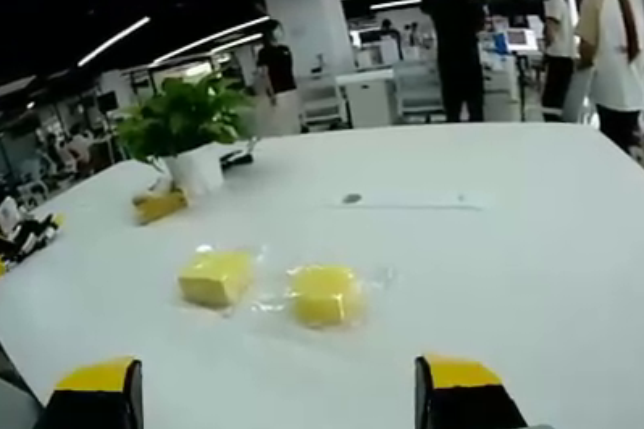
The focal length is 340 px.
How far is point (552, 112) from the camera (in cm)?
184.1
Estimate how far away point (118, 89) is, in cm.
516.9
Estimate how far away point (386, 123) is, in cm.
312.8
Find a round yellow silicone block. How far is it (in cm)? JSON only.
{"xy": [325, 291], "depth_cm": 36.7}
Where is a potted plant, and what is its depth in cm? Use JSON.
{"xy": [191, 115], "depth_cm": 81.8}
